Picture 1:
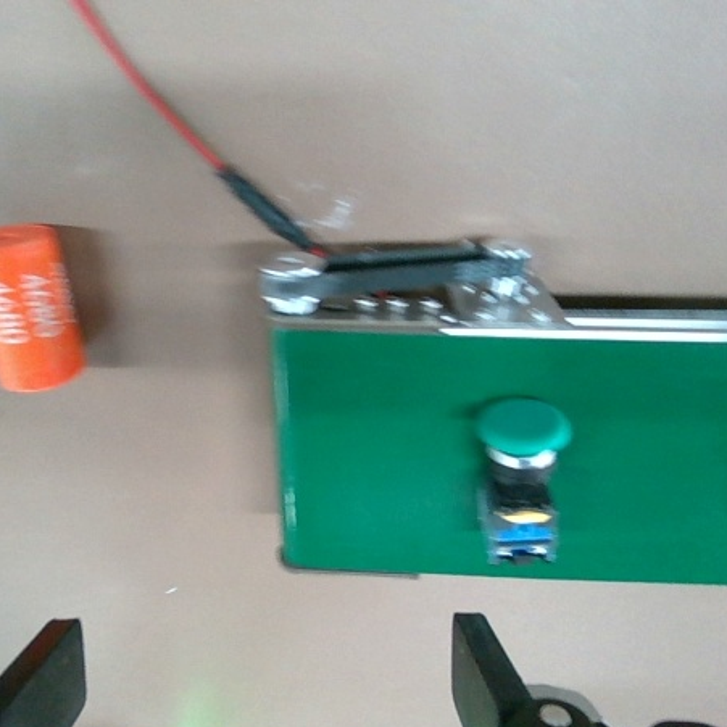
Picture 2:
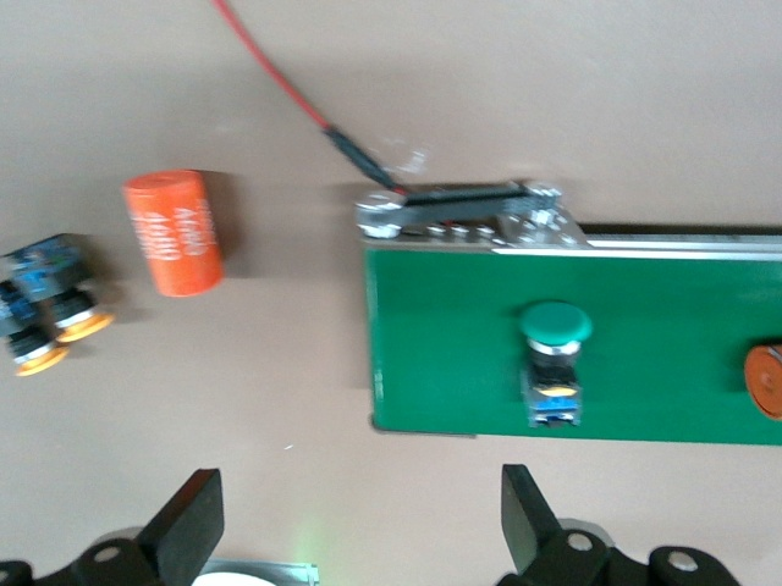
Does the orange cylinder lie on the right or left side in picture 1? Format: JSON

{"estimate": "left"}

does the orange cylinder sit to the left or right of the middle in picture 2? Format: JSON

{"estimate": "left"}

